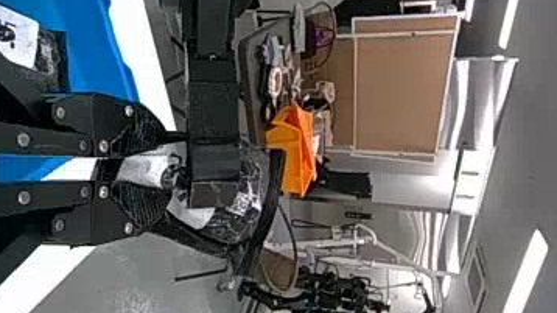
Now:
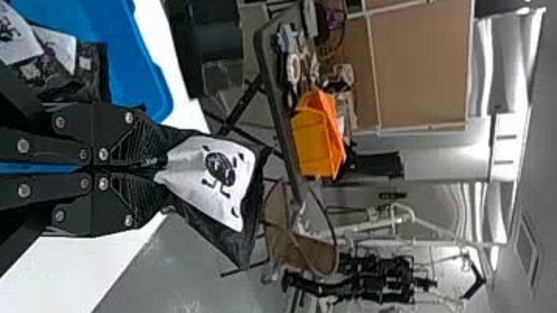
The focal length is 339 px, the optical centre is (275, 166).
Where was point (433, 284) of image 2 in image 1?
[385, 308]
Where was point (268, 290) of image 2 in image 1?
[223, 298]
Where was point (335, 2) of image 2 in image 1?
[326, 20]
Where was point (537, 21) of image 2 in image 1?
[509, 69]
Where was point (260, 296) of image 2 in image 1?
[214, 304]
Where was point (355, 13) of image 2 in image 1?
[344, 34]
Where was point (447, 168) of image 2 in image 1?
[412, 196]
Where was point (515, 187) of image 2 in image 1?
[473, 222]
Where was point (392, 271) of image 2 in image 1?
[348, 291]
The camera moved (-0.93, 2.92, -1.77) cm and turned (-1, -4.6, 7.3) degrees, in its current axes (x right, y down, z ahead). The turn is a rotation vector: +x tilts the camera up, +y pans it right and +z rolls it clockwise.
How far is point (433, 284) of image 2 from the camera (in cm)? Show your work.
In image 1: (385, 308)
Lens distortion: small
With the camera's turn undone = (385, 308) rotated by (1, 4.6, -7.3) degrees = (432, 288)
Shift in y = 288 − 284 = 4 px, too small to triangulate
Depth ≈ 275.0 cm
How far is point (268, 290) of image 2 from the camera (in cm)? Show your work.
In image 1: (223, 298)
Lens distortion: small
With the camera's turn undone = (223, 298) rotated by (1, 4.6, -7.3) degrees = (267, 294)
Shift in y = 294 − 290 = 4 px, too small to triangulate
Depth ≈ 297.4 cm
